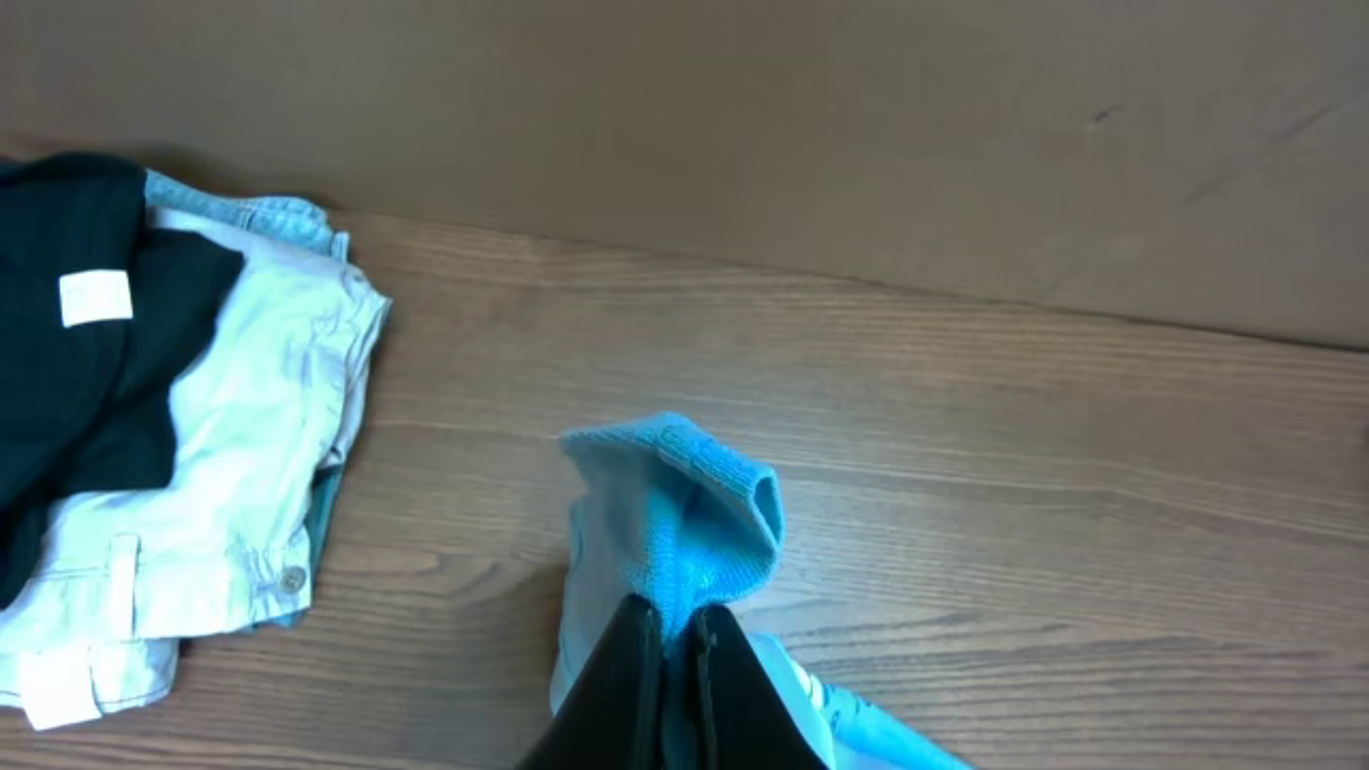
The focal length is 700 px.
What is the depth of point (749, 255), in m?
0.551
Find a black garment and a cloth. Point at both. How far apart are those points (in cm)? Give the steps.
Black garment: at (88, 435), depth ≈ 35.5 cm
Cloth: at (178, 559), depth ≈ 37.2 cm
Offset across the image ≈ 7.6 cm
Depth offset = 37.2 − 35.5 = 1.7 cm
Distance = √(offset across the image² + depth offset²) = √(7.6² + 1.7²) = 7.8 cm
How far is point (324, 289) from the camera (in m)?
0.427
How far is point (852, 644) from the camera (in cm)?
47.4
